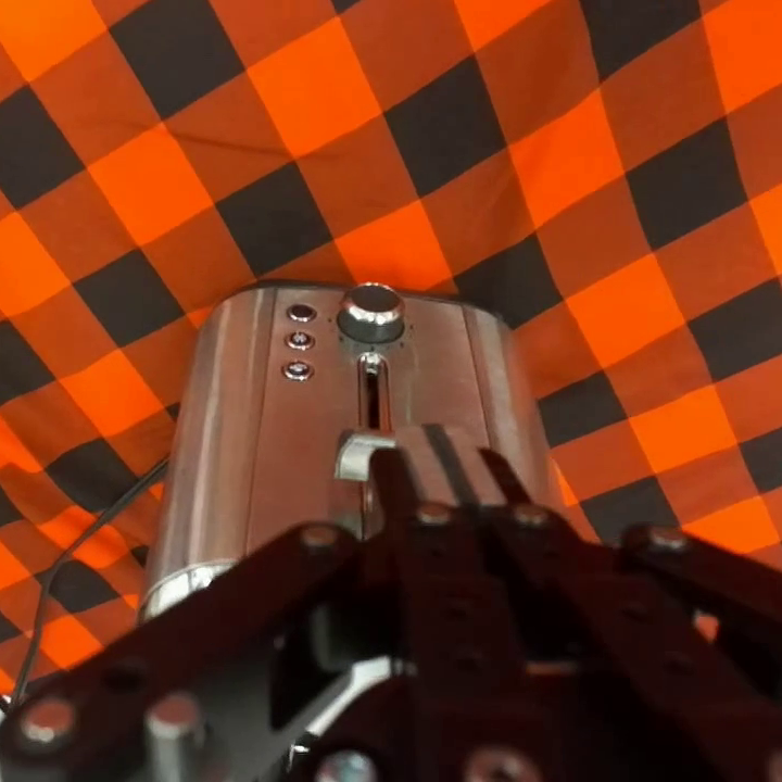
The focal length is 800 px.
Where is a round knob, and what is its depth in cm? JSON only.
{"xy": [371, 305], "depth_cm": 33.1}
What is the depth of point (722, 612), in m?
0.109
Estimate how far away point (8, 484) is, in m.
0.455
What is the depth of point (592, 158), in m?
0.334
